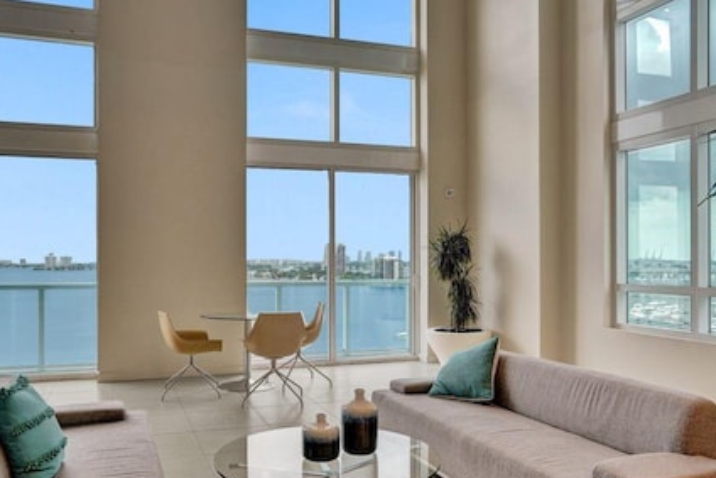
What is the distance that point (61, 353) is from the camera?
6396 millimetres

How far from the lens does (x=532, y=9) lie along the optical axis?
6733 millimetres

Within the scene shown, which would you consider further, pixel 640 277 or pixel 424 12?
pixel 424 12

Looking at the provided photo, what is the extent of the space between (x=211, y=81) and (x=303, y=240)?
2133mm

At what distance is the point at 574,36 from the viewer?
661 cm

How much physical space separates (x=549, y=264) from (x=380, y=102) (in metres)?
2.96

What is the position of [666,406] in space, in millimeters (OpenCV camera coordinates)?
(1405, 767, 2855)

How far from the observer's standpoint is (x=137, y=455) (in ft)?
9.22

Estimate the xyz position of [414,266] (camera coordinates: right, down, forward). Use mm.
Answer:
(719, 352, 7878)

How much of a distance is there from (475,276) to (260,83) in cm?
352

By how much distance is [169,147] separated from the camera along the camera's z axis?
6597 millimetres

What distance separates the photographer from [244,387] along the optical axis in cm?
596

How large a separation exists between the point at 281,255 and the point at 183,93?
7.14 feet

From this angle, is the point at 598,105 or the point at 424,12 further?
the point at 424,12

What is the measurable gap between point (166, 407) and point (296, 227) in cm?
286

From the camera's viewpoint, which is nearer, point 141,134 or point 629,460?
point 629,460

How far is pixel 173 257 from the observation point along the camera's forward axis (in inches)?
259

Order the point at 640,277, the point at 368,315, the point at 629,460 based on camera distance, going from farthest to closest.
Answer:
the point at 368,315 > the point at 640,277 > the point at 629,460

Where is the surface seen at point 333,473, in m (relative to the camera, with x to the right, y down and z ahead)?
(-0.11, 1.02, 2.62)

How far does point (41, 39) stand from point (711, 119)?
259 inches

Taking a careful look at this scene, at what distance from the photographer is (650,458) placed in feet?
8.58

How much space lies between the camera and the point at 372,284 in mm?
7716

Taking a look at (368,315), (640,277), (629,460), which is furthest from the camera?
(368,315)
